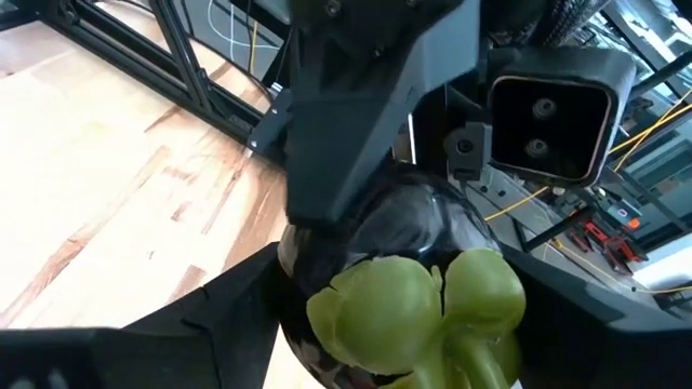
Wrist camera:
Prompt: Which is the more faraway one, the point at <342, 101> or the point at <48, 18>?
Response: The point at <48, 18>

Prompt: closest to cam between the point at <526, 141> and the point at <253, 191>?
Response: The point at <526, 141>

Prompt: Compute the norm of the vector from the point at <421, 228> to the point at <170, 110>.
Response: 50 centimeters

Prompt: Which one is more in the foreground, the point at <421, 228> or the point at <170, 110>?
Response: The point at <421, 228>

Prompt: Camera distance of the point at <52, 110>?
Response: 38 centimeters

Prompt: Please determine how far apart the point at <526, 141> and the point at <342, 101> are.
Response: 9 centimeters

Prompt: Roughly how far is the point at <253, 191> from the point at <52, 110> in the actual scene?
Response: 23 centimeters

